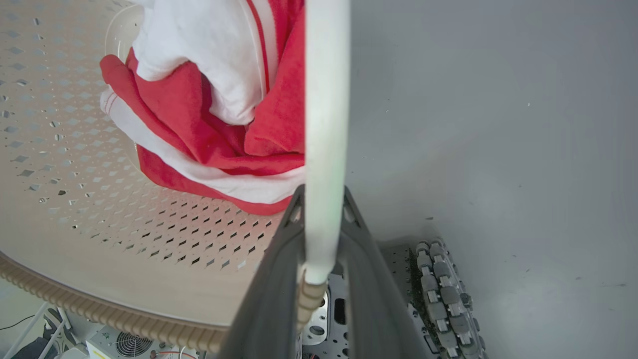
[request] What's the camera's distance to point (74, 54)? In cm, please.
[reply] 23.5 cm
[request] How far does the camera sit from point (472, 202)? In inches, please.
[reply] 15.7 in
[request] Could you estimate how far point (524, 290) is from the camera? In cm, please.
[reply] 41.5 cm
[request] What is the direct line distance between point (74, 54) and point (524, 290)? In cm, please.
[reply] 70.8 cm
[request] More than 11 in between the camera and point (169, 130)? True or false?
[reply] false
